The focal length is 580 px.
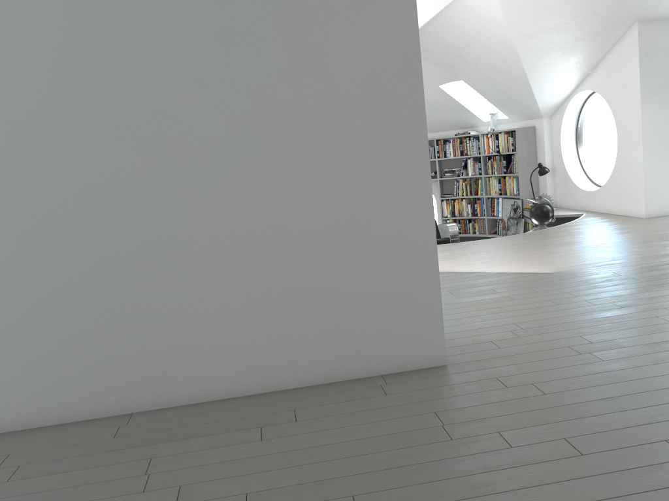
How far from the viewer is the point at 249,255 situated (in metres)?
2.93

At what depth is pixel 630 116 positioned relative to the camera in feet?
24.5

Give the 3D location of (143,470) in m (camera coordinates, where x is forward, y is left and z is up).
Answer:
(2.34, 0.77, -0.96)

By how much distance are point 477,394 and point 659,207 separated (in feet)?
19.6

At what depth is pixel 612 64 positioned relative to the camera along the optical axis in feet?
25.2

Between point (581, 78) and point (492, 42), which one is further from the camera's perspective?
point (581, 78)

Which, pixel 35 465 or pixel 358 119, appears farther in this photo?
pixel 358 119

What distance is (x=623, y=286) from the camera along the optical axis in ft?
14.1

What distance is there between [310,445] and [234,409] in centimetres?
59

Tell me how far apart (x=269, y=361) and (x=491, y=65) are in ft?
21.7

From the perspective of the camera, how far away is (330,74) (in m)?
2.88

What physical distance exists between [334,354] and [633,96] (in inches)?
245

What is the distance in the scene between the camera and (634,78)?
287 inches

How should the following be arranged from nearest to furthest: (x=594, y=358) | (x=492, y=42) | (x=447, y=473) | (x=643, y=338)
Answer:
1. (x=447, y=473)
2. (x=594, y=358)
3. (x=643, y=338)
4. (x=492, y=42)

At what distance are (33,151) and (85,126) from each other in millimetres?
269

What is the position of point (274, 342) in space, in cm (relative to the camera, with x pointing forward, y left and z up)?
(299, 31, -57)

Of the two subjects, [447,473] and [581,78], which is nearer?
[447,473]

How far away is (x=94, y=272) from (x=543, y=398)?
2.20 m

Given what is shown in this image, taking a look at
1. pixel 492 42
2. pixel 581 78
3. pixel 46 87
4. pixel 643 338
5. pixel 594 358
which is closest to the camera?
pixel 46 87

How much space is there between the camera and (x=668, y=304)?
3763mm

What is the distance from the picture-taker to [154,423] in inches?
110

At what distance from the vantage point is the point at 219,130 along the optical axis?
2837 millimetres

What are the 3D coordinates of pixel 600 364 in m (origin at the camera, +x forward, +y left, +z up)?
(2.92, -1.34, -0.66)
